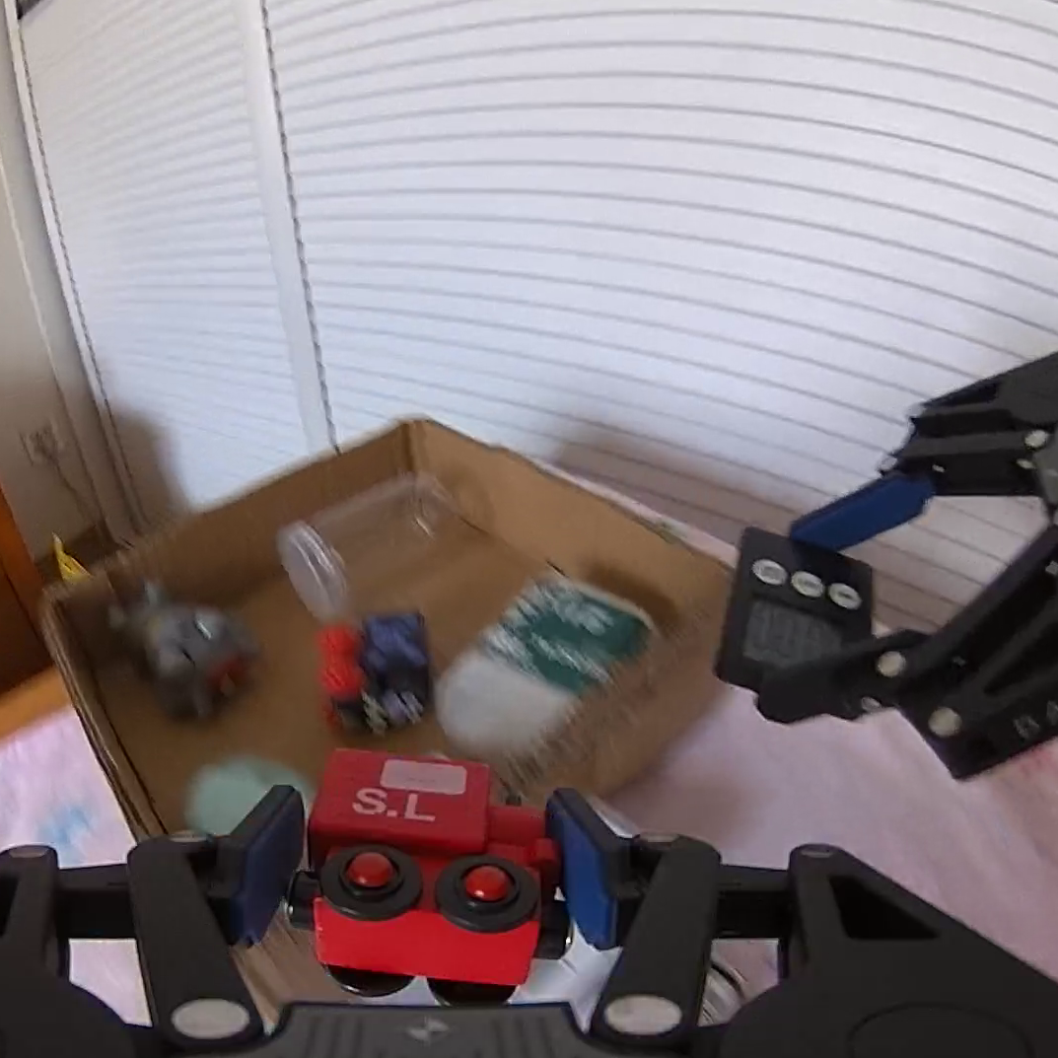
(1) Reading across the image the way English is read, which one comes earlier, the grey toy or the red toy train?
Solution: the grey toy
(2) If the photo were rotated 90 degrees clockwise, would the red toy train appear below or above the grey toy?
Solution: below
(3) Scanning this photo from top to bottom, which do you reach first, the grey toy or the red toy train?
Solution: the grey toy
